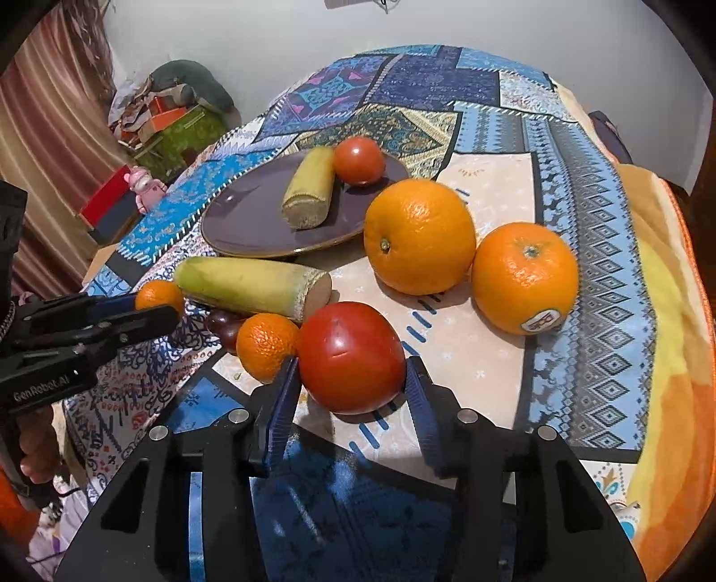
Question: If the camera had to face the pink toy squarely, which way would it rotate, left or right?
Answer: Left

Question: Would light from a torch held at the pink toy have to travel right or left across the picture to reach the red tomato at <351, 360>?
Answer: Right

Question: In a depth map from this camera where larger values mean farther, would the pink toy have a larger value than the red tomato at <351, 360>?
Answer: Yes

